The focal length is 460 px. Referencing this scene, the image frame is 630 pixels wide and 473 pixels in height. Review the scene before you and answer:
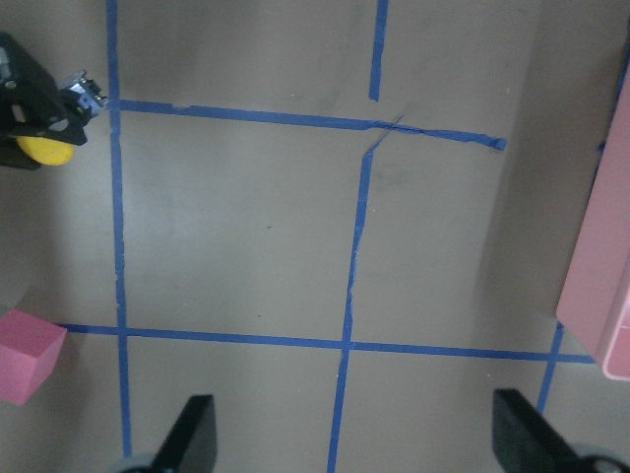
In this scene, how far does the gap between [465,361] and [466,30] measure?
343mm

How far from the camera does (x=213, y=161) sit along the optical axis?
44.5 centimetres

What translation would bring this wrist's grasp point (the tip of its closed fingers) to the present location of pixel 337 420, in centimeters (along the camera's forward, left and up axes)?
(36.8, -1.2, -15.3)

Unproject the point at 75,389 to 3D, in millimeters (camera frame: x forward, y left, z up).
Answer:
(509, 269, -170)

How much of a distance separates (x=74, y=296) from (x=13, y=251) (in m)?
0.074

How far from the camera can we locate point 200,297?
48.3 centimetres

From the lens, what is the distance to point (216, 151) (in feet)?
1.452

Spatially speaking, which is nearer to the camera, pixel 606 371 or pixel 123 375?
pixel 606 371

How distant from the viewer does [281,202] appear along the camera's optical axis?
18.03 inches

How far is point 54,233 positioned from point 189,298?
0.488 feet

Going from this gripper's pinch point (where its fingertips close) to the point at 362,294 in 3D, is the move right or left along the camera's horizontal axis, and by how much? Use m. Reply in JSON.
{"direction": "right", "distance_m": 0.037}

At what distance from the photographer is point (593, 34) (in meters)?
0.422

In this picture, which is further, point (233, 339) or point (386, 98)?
point (233, 339)

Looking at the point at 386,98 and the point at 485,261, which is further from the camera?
the point at 485,261

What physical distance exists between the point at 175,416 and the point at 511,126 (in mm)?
475

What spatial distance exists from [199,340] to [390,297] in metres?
0.212

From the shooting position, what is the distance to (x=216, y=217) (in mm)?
460

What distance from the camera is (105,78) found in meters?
0.422

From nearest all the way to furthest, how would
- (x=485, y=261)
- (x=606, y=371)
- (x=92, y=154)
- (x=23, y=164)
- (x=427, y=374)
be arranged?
(x=23, y=164) → (x=606, y=371) → (x=92, y=154) → (x=485, y=261) → (x=427, y=374)

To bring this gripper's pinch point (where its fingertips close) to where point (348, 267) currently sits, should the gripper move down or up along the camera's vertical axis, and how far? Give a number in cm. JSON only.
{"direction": "up", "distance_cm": 2.7}

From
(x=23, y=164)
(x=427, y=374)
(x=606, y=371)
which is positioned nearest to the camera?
(x=23, y=164)

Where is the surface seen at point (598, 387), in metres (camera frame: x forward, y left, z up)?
(0.526, -0.326, -0.173)

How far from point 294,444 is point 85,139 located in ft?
1.309

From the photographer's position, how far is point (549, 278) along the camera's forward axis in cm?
48.8

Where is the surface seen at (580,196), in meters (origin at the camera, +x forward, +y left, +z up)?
(0.464, -0.269, 0.042)

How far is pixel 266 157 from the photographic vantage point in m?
0.445

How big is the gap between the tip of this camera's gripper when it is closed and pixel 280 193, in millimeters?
316
